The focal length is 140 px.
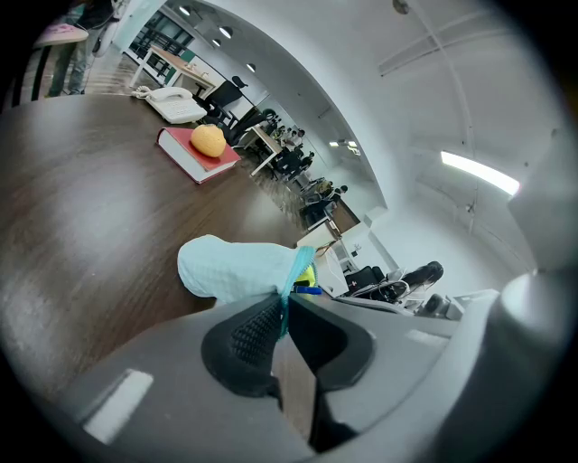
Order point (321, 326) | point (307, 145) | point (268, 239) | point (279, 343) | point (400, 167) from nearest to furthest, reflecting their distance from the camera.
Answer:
point (321, 326) < point (279, 343) < point (268, 239) < point (400, 167) < point (307, 145)

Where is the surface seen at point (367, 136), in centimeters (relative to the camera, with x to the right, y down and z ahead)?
(159.4, -181.9, 209.1)

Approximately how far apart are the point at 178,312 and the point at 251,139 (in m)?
3.891

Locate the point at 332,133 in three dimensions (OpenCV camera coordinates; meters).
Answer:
(1.966, -3.967, 4.735)

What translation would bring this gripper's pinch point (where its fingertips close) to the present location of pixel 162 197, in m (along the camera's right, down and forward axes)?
(-0.243, -0.115, 0.094)

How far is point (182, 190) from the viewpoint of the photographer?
0.839 feet

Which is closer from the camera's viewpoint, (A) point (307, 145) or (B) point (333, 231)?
(B) point (333, 231)

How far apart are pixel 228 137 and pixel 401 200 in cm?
390.0

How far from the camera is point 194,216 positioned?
0.827 feet

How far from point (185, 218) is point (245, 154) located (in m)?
3.488

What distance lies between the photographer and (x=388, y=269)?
228.2cm

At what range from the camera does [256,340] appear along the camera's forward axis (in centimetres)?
7.1

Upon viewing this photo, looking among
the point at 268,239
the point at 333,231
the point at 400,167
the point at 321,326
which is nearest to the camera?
the point at 321,326

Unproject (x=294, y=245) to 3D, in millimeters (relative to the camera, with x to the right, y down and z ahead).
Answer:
(43, 71, 596)

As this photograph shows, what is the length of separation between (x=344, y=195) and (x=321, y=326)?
487.9cm

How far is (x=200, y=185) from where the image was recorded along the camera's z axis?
312 mm

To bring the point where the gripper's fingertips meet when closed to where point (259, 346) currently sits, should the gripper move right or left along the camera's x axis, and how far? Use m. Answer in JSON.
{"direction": "left", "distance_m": 0.025}

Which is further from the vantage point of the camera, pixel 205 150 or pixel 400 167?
pixel 400 167

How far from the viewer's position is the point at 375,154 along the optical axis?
2264mm

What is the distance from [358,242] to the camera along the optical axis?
311.3 cm

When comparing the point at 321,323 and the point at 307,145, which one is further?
the point at 307,145

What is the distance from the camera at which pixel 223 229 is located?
0.304m

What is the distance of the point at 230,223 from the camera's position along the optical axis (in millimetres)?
334

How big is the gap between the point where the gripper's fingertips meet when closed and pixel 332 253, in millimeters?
682

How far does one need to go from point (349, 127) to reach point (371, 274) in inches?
111.50

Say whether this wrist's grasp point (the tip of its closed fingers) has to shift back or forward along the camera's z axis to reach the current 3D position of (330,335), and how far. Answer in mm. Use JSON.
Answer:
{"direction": "back", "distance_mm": 47}

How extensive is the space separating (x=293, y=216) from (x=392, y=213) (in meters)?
2.537
